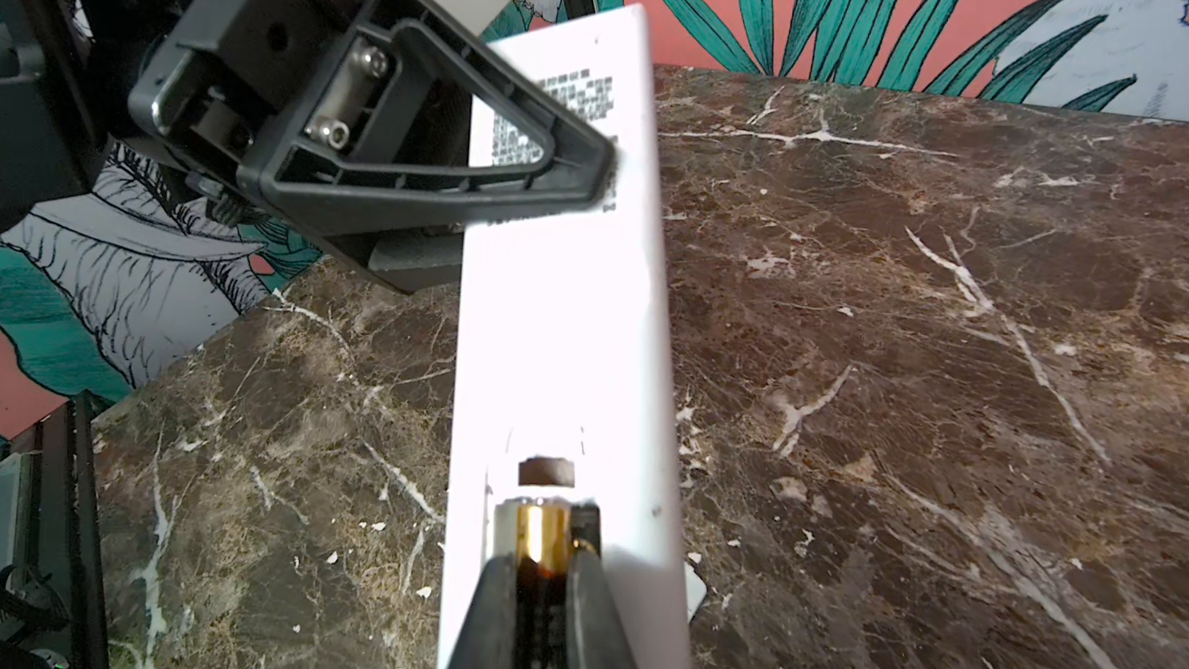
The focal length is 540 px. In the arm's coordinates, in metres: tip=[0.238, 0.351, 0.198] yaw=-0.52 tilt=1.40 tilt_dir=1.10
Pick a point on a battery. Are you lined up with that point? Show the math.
Battery: at (540, 529)
Spot straight below the gripper: (530, 585)
Error right in the picture ~ 0.006 m
Error up in the picture ~ 0.002 m
Picture right, in the arm's axes = (cos(yaw), sin(yaw)) = (cos(-0.52), sin(-0.52)) = (0.868, -0.497)
Picture up, in the arm's axes = (-sin(yaw), cos(yaw)) = (0.497, 0.868)
Move = error right * picture right + error up * picture up = 0.006 * (0.868, -0.497) + 0.002 * (0.497, 0.868) = (0.006, -0.001) m
New position = tip + move = (0.238, 0.351) + (0.006, -0.001) = (0.244, 0.350) m
Length of the move = sqrt(0.006**2 + (-0.001)**2) = 0.006 m
Lined up (within 0.02 m)? 0.006 < 0.02, so yes
